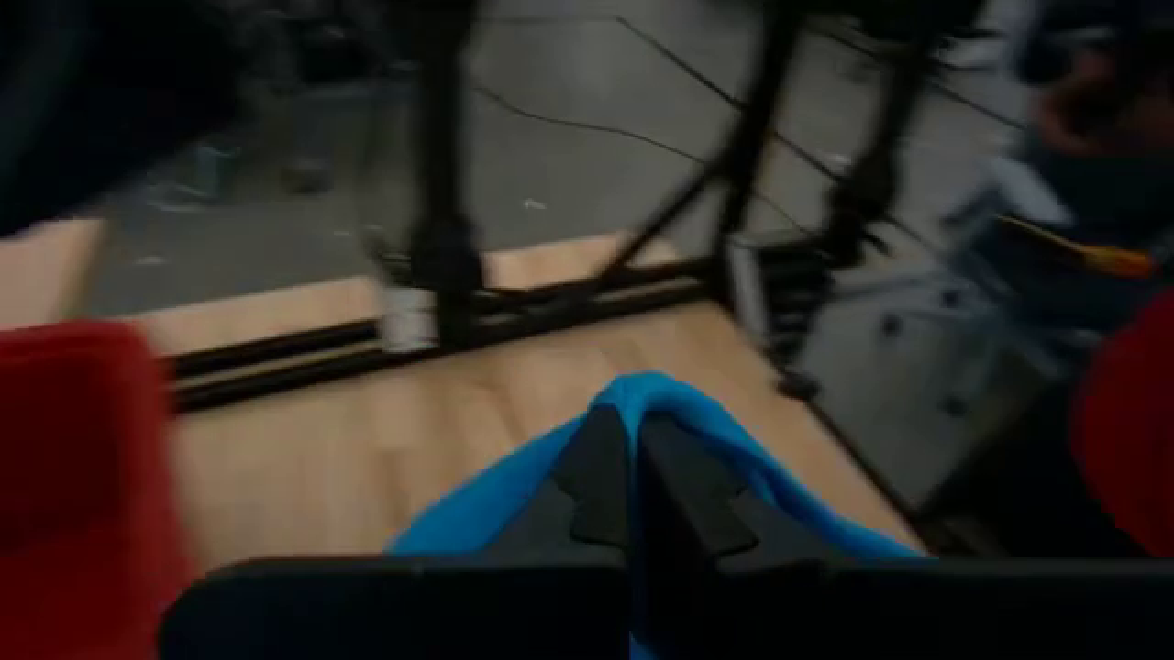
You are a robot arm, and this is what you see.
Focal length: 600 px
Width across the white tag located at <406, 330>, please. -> 61 mm
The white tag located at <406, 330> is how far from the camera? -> 711 mm
